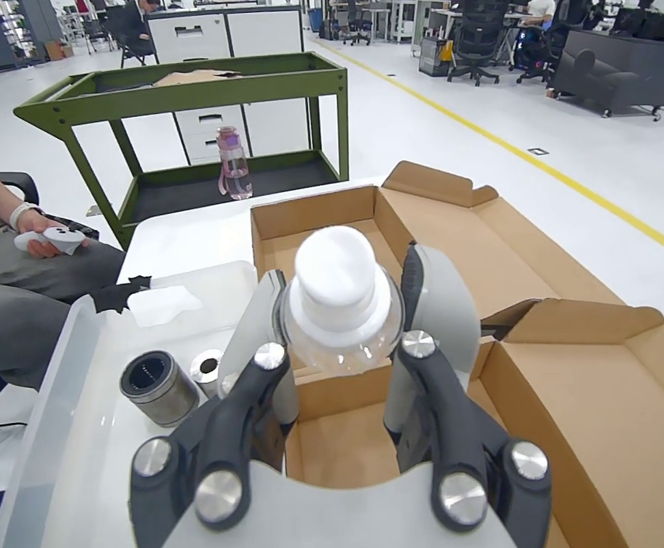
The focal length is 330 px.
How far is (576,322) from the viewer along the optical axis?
32.1cm

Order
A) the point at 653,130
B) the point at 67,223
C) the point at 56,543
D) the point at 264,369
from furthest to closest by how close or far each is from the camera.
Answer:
the point at 653,130 > the point at 67,223 > the point at 56,543 > the point at 264,369

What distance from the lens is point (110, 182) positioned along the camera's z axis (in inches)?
86.12

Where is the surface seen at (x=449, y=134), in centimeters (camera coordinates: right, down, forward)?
(89.2, -107.8, 243.6)

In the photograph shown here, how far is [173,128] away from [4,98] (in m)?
2.647

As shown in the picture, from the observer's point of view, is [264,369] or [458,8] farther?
[458,8]

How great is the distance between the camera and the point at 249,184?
1.058 meters

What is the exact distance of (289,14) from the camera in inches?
60.02

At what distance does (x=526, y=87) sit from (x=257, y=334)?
444.5 cm

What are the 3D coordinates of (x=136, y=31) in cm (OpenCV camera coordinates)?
(-229.8, -284.0, 377.7)

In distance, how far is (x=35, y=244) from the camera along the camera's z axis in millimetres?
653

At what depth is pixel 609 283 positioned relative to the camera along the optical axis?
1.207m

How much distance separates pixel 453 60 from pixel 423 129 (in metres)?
1.693

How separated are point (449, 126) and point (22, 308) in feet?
9.125

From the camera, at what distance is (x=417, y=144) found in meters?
2.324

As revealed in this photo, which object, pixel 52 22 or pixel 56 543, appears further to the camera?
pixel 52 22

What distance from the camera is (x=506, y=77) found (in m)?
3.723

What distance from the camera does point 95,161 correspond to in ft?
7.940

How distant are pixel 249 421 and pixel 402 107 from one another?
335.8cm

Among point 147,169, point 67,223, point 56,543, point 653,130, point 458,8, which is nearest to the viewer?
point 56,543

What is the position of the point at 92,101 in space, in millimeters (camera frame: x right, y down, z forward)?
(-512, -367, 700)

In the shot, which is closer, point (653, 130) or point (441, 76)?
point (653, 130)

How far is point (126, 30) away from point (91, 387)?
16.374 ft
